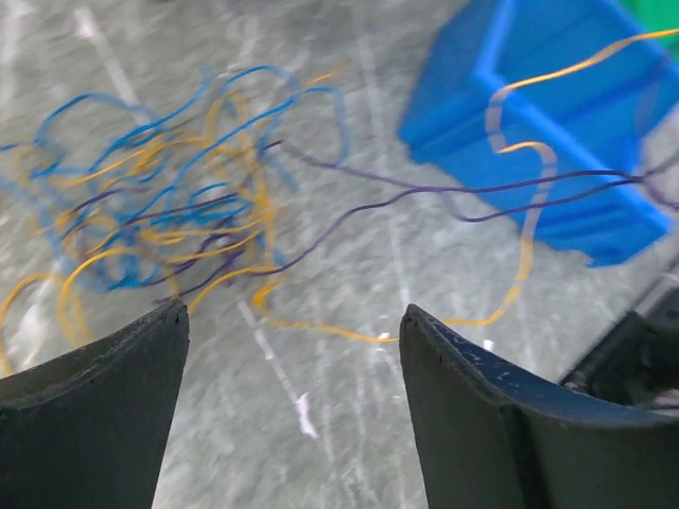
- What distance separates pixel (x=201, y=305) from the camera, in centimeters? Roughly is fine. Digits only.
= 30
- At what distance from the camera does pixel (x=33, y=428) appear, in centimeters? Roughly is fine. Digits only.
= 6
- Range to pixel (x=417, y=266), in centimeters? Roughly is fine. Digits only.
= 38
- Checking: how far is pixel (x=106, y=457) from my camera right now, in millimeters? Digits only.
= 88
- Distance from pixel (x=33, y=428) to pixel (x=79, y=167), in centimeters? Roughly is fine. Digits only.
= 25
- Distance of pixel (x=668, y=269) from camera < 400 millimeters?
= no
